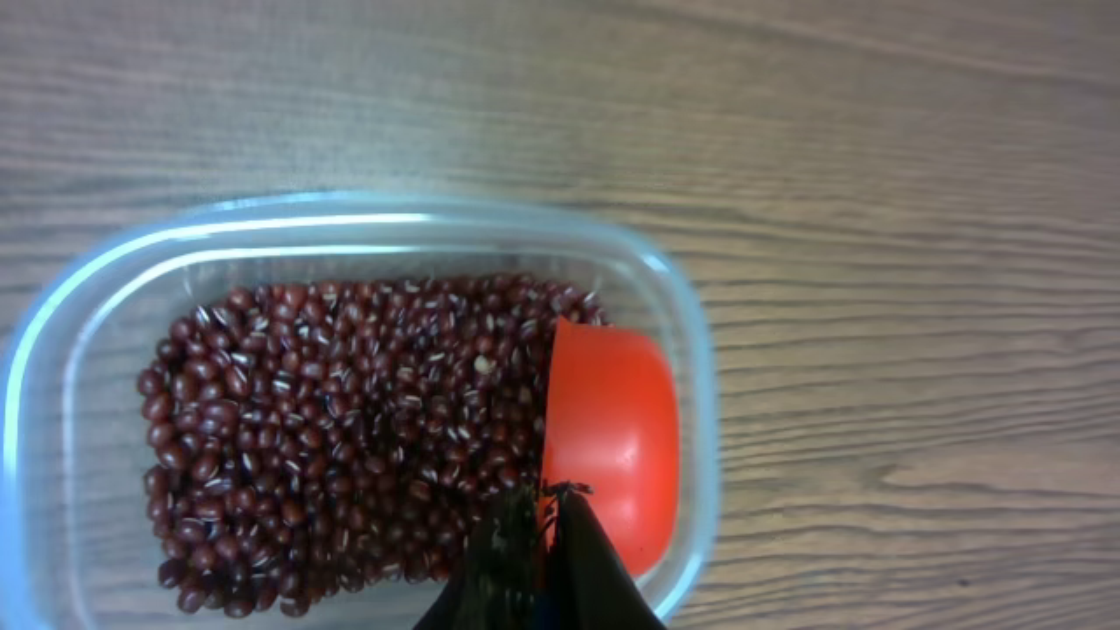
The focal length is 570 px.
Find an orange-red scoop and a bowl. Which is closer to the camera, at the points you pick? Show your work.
Orange-red scoop: pixel (613, 427), depth ≈ 12.4 cm
Bowl: pixel (79, 545), depth ≈ 17.0 cm
Comparison: 12.4 < 17.0
Answer: orange-red scoop
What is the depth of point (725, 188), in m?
0.24
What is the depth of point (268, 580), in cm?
15.5
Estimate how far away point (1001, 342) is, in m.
0.29
